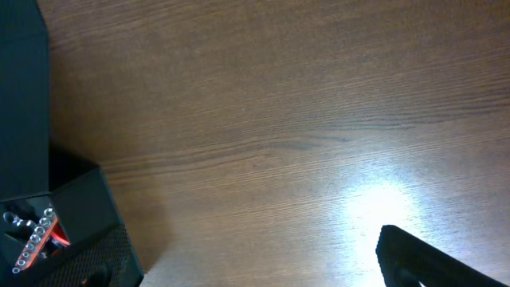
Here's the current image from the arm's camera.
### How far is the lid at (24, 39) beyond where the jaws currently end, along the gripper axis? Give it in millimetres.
238 mm in the pointing direction.

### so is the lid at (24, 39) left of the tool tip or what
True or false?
true

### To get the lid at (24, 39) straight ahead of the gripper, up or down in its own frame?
The gripper should go up.

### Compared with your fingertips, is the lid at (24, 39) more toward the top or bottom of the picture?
The lid at (24, 39) is nearer the top of the picture than the fingertips.

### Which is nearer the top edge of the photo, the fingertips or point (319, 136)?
Point (319, 136) is closer to the top edge than the fingertips.

